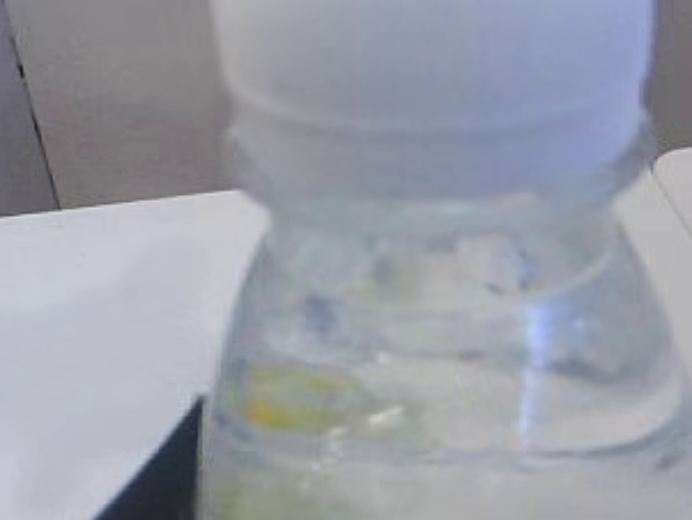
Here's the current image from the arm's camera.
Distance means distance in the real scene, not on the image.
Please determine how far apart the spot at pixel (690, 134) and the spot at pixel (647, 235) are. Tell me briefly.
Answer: I get 691 millimeters.
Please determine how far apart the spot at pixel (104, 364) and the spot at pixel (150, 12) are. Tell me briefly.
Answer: I get 643 millimeters.
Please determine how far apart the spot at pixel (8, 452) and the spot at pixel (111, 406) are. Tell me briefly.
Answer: I get 58 millimeters.
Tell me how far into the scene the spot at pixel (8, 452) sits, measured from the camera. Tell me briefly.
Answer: Looks like 648 millimeters.
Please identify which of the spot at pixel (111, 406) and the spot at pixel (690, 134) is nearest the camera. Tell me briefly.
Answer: The spot at pixel (111, 406), I think.
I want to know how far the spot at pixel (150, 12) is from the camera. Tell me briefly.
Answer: About 1245 millimeters.
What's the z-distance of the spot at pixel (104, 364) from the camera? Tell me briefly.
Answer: About 700 millimeters.
